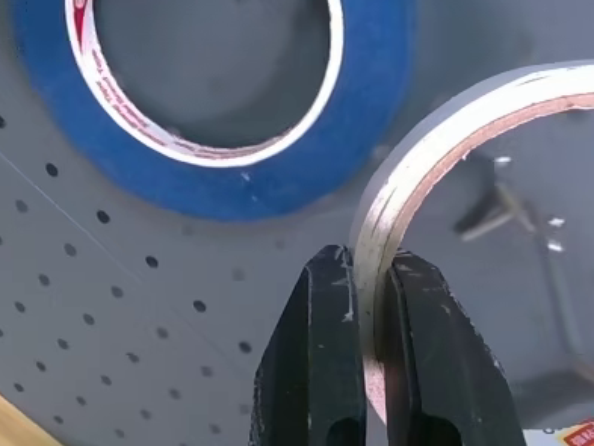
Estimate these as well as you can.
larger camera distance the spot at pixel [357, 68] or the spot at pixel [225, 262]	The spot at pixel [225, 262].
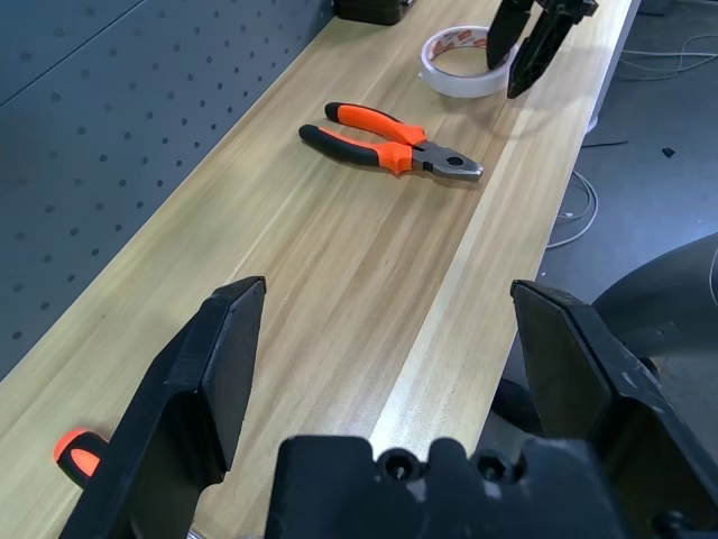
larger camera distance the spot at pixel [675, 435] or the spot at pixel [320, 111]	The spot at pixel [320, 111].
